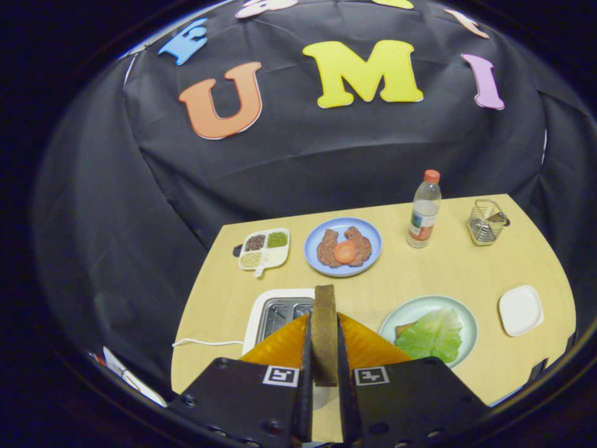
Q1. The bread slice located at (325, 333) closer than the point at (237, 231)? Answer yes or no.
A1. Yes

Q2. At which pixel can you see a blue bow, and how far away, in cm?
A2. Not visible

Q3. Depth reading at the pale green plate? Round it.
A3. 25cm

